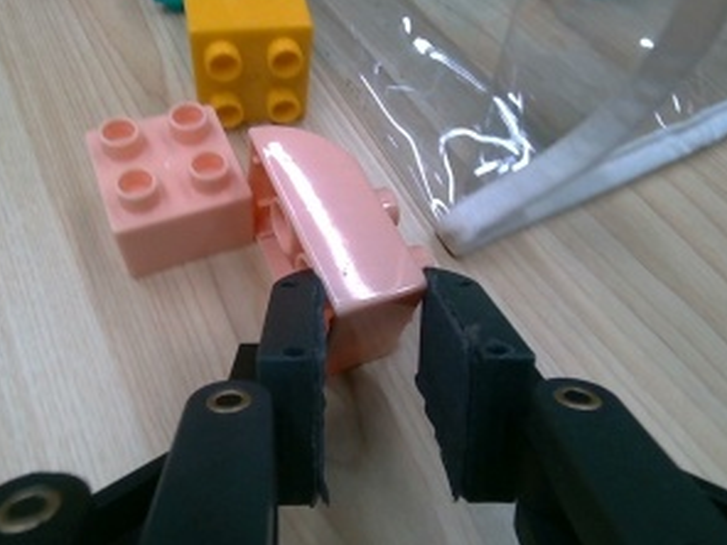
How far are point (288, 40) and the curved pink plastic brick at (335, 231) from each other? 6.9 cm.
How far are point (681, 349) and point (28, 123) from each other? 18.7 cm.
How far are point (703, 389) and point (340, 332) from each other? 9.9 cm.
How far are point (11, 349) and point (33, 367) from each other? 0.7 cm.
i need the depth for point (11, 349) 11.3 cm.
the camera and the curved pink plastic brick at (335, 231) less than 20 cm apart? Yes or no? Yes.
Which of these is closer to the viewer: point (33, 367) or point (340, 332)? Point (340, 332).
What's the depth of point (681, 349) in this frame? 14.0 cm.
